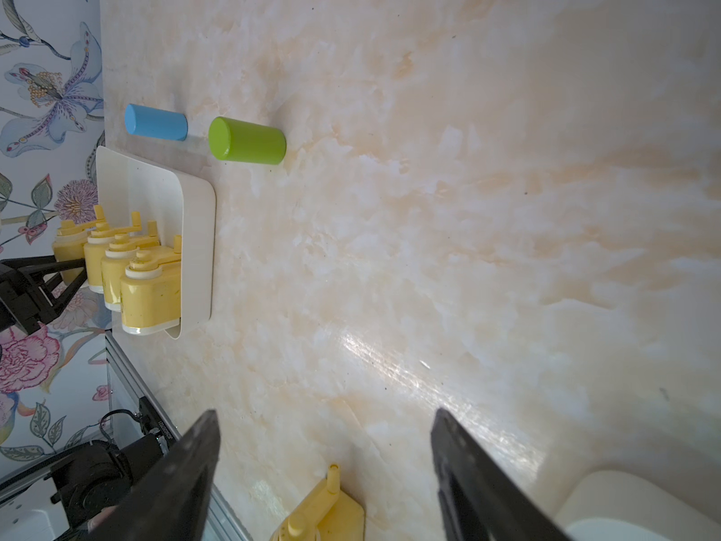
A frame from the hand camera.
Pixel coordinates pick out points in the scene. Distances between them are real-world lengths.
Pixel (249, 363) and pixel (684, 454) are 32.2 cm apart.
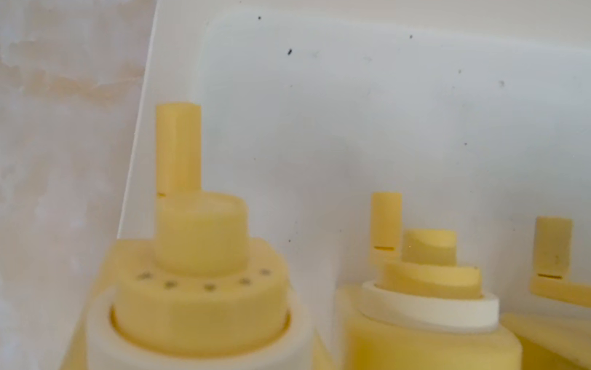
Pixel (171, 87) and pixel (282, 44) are 5.2 cm apart.
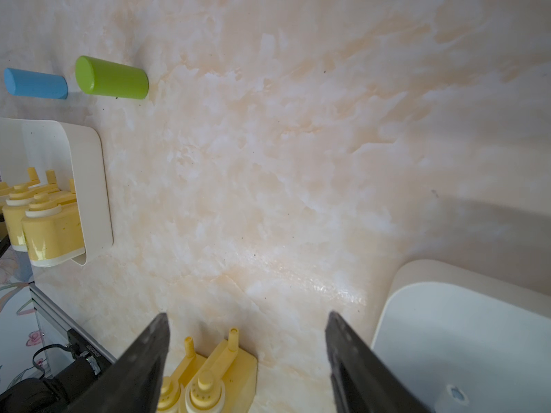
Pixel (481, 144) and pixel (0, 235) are 52.8 cm apart.
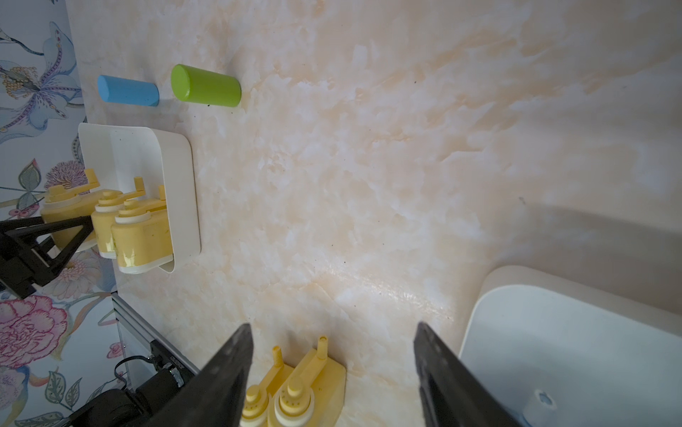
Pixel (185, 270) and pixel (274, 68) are 33.5 cm apart.
